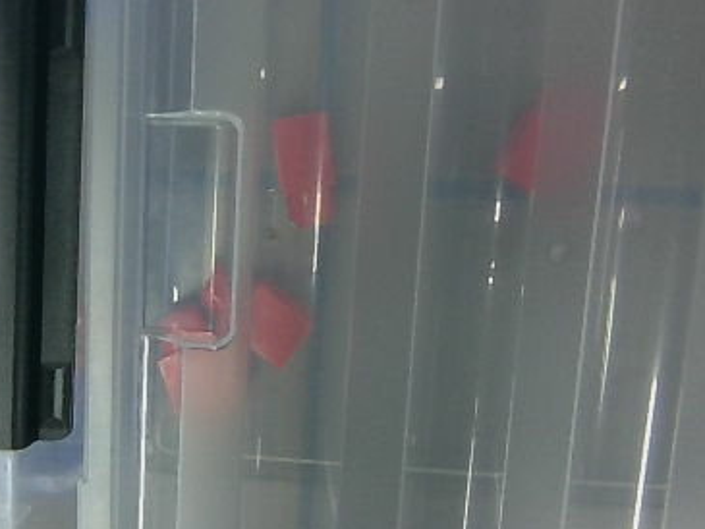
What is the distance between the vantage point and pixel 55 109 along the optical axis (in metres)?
0.31

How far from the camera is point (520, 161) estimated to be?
0.975 feet

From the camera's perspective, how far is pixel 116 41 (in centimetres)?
28.9

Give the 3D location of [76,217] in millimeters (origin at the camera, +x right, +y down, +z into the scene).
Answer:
(-99, -17, 313)

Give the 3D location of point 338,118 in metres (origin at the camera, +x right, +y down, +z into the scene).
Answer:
(-0.005, -0.048, 0.295)

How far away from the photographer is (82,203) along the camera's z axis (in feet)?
1.02

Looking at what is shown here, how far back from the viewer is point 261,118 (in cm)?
29.4

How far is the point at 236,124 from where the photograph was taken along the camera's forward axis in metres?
0.29

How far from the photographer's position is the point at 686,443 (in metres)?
0.31

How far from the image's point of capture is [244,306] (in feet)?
0.99

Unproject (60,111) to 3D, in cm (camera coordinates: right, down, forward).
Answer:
(-10.2, -5.4, 30.7)

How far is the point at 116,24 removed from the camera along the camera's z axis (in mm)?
288

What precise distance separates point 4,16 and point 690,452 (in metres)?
0.27

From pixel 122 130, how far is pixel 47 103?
1.38 inches
